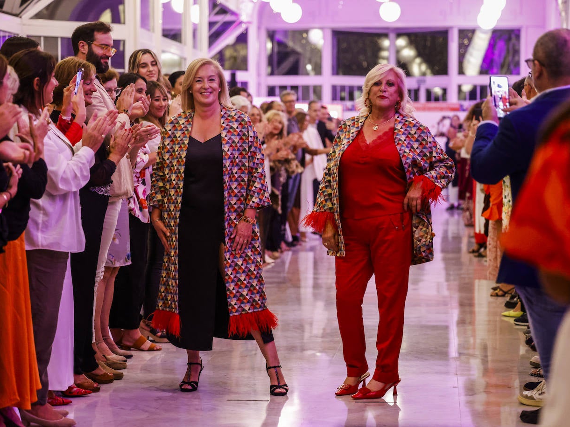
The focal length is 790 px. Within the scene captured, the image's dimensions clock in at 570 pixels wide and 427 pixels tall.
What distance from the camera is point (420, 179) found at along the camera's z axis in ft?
12.5

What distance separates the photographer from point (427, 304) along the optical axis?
21.1 feet

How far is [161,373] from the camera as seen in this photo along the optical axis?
4389 mm

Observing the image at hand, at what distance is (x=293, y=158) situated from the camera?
9.23 m

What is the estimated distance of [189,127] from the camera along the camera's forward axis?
4.01 meters

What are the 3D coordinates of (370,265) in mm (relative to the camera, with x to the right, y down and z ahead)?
(434, 265, 4010)

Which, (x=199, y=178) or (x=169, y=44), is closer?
(x=199, y=178)

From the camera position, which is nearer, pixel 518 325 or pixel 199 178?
pixel 199 178

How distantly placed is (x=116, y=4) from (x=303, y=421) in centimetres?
770

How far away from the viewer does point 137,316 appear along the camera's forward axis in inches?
195

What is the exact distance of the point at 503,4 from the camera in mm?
16793

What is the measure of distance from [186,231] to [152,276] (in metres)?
1.57

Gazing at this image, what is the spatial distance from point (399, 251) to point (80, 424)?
1674 millimetres

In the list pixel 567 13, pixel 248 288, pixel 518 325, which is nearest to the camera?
pixel 248 288

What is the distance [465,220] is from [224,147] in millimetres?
9872

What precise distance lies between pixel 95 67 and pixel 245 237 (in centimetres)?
134

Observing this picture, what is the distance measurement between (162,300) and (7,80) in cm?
150

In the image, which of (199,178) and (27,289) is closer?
(27,289)

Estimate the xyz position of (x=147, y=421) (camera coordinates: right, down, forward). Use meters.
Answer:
(-0.61, 0.92, 3.51)

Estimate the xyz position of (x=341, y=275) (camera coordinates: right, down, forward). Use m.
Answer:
(0.29, 0.31, 3.98)

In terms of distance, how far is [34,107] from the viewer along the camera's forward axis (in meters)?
3.37

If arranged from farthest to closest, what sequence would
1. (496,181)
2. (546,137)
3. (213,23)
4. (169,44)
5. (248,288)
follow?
(213,23) → (169,44) → (248,288) → (496,181) → (546,137)

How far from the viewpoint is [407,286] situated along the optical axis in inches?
153
